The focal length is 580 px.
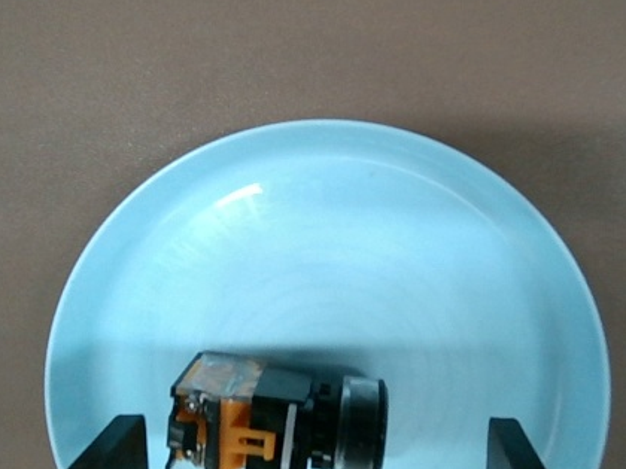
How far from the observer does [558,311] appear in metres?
0.19

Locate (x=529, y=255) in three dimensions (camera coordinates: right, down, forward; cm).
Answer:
(7.1, 0.7, 18.5)

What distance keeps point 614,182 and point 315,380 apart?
0.407 ft

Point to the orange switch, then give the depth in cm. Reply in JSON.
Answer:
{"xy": [276, 422], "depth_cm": 17.4}

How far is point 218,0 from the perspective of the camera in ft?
0.64

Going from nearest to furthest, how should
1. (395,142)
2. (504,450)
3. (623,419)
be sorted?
1. (504,450)
2. (395,142)
3. (623,419)

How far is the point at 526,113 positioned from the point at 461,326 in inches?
2.98

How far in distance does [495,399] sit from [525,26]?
5.02 inches

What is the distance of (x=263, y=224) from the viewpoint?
0.19 meters

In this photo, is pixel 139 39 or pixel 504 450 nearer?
pixel 504 450

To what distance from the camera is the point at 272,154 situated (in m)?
0.19

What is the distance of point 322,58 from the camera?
0.635 feet

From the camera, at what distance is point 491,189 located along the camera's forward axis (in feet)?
0.59

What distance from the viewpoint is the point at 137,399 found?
20.4cm

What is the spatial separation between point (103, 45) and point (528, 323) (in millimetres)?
171

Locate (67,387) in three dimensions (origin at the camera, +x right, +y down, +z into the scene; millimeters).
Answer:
(-81, 51, 198)

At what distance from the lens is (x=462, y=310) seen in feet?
0.63

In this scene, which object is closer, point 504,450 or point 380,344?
point 504,450
